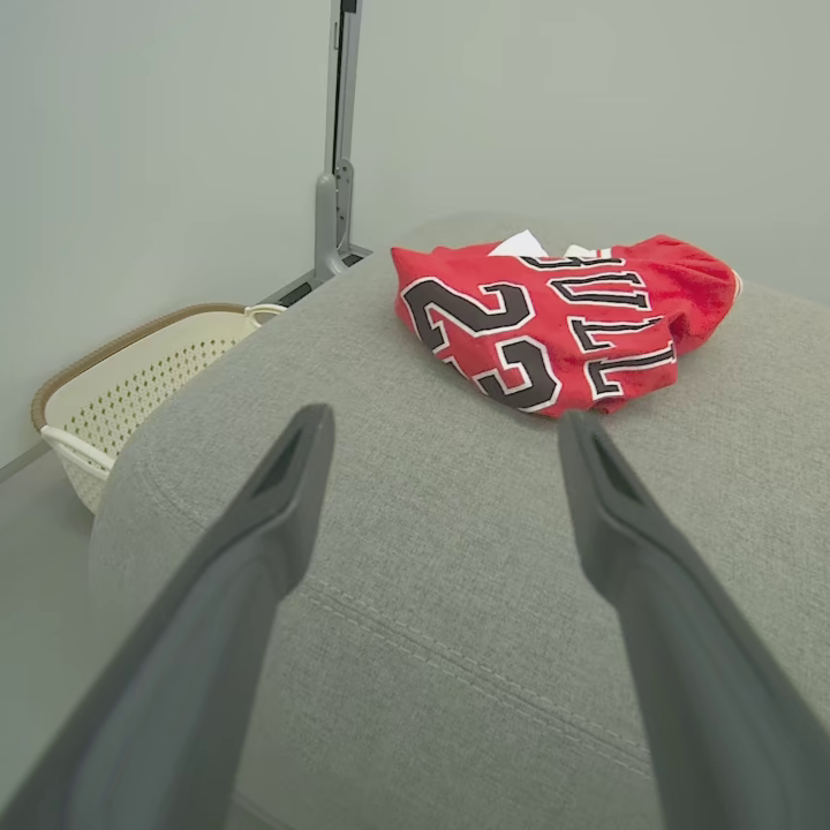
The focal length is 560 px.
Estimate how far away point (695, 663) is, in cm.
6.1
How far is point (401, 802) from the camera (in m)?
0.249
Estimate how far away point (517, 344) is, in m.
0.306
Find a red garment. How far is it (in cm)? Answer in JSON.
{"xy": [564, 330], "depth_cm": 30.9}
